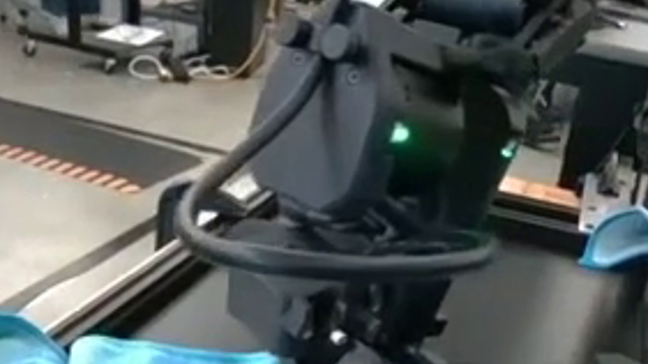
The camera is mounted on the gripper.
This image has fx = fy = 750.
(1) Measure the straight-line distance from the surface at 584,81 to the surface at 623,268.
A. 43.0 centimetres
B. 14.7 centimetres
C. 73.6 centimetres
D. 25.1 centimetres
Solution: A. 43.0 centimetres
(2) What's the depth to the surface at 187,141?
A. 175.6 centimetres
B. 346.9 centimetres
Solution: B. 346.9 centimetres
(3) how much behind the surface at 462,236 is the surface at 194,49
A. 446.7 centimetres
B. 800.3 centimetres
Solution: A. 446.7 centimetres
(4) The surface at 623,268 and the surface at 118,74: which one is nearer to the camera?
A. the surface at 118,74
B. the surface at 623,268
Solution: B. the surface at 623,268
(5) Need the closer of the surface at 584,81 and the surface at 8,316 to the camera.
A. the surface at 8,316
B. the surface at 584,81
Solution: A. the surface at 8,316
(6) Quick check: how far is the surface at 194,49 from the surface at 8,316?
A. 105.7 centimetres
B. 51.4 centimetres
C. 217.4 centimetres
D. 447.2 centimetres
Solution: D. 447.2 centimetres
